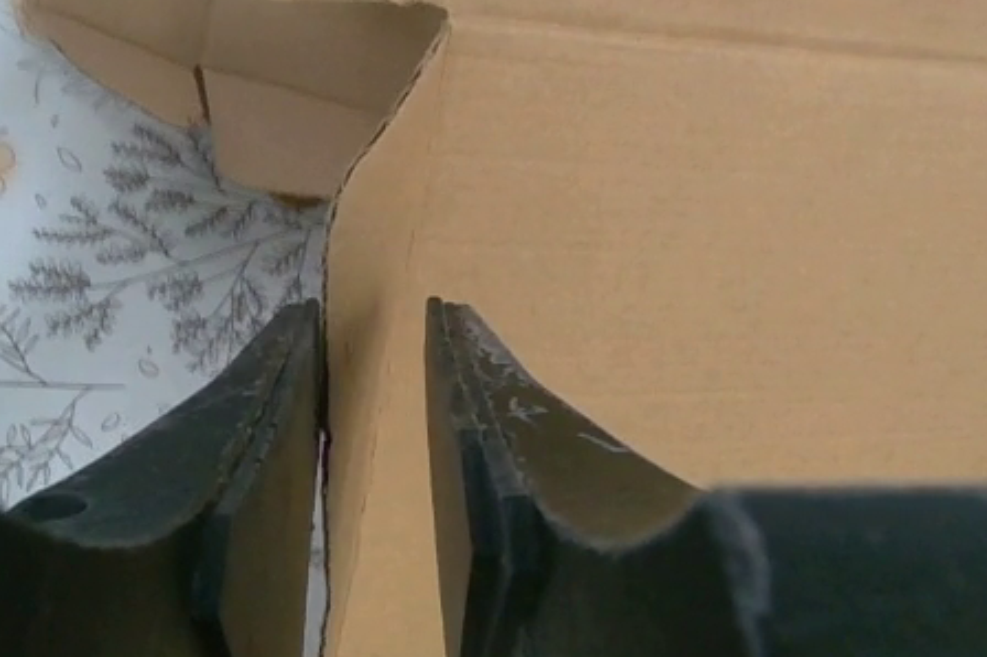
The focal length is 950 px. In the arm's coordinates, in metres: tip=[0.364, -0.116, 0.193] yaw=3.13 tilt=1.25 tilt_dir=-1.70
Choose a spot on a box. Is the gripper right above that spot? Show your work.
Box: pixel (844, 151)
Going straight down, the gripper lands at: (201, 442)
Gap right in the image ≈ 0.095 m
Gap up in the image ≈ 0.041 m
Image right, in the arm's axes = (cos(yaw), sin(yaw)) = (cos(3.13), sin(3.13)) = (-1.000, 0.012)
Image up, in the arm's axes = (-sin(yaw), cos(yaw)) = (-0.012, -1.000)
Move = gap right × image right + gap up × image up = 0.095 × (-1.000, 0.012) + 0.041 × (-0.012, -1.000) = (-0.095, -0.040) m
Goal = tip + move = (0.364, -0.116) + (-0.095, -0.040) = (0.269, -0.156) m
Length of the move = √((-0.095)² + (-0.040)²) = 0.103 m
Lined up (within 0.02 m)? 0.103 ≥ 0.02, so no
